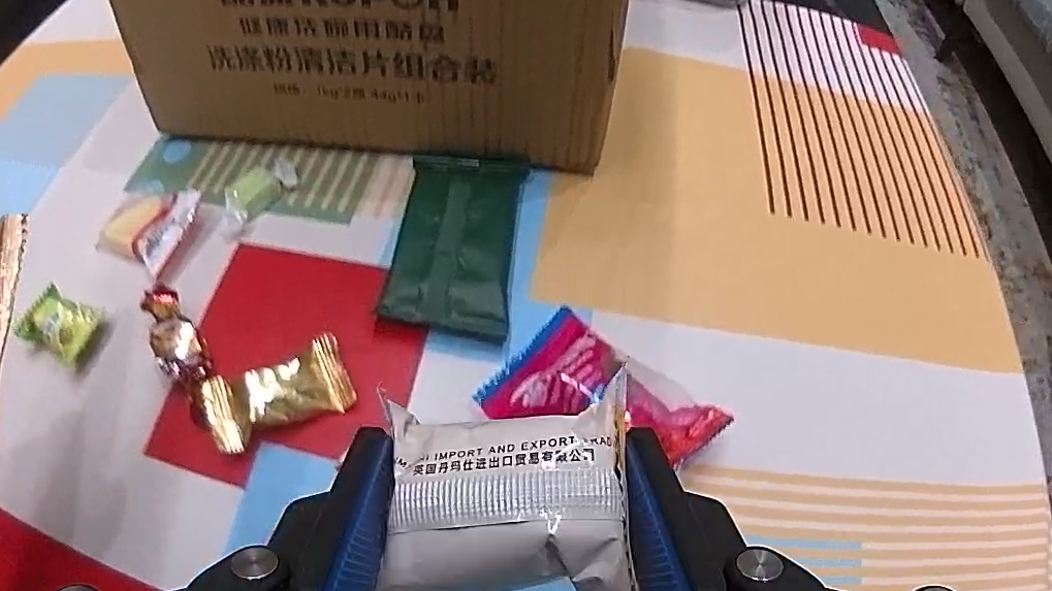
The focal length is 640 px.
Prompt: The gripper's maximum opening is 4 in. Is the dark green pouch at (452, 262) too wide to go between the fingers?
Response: no

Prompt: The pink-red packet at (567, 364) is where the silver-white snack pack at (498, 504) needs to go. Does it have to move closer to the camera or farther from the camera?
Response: farther

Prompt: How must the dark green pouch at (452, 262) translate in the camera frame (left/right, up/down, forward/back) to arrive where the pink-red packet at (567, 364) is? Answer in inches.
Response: right: 1.6 in, then down: 1.3 in, then back: 1.9 in

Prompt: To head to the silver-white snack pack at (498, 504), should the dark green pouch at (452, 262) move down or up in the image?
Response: down

